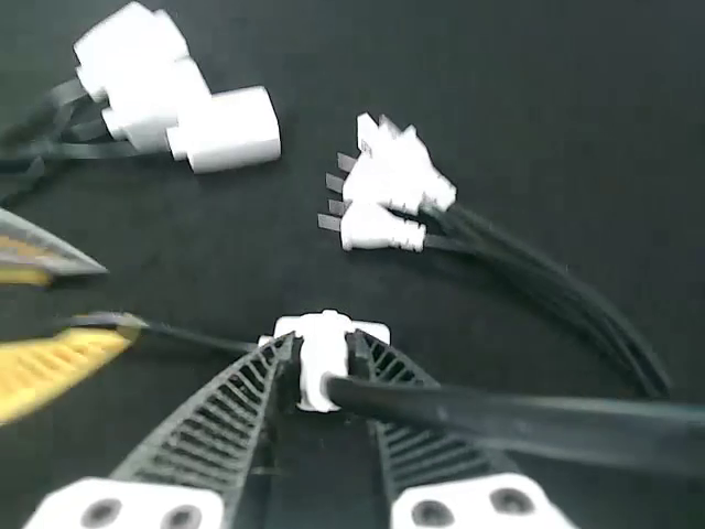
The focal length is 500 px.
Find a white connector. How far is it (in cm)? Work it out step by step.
Location: (368, 226)
Opposite edges: (319, 225), (424, 227)
Span in pixels = sqrt((424 - 319)^2 + (227 - 225)^2) = 105 px
True span: about 5.1 cm
Distance = focal length * true span / span in pixels = 500 * 5.1 / 105 = 24.3 cm
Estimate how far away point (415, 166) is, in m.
0.233
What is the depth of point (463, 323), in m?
0.227
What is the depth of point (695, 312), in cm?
23.0
